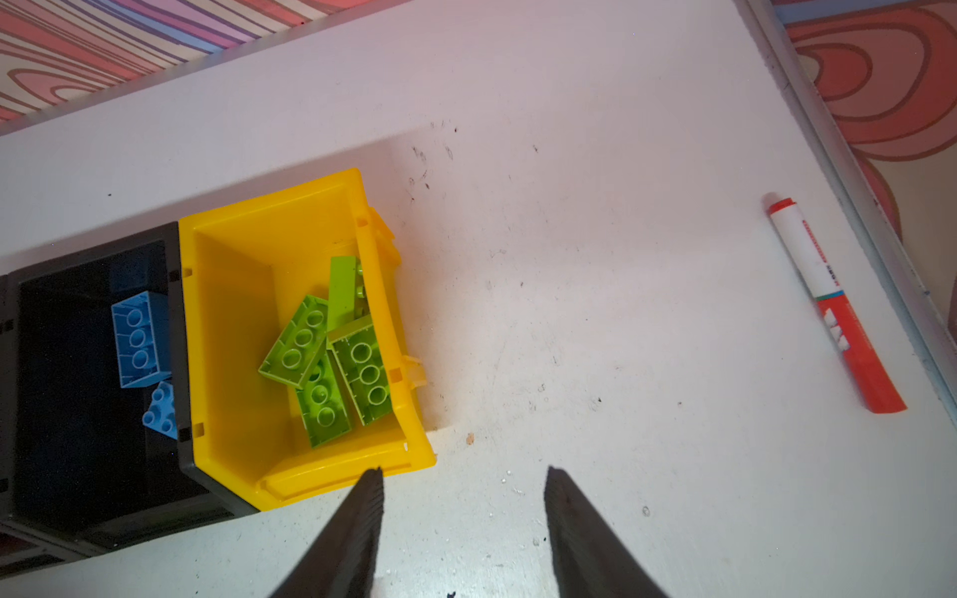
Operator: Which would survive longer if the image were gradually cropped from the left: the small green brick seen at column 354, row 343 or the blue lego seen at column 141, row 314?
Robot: the small green brick
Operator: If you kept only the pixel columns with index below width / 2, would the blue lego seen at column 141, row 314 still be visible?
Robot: yes
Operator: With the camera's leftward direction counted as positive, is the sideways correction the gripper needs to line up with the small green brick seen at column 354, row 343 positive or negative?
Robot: positive
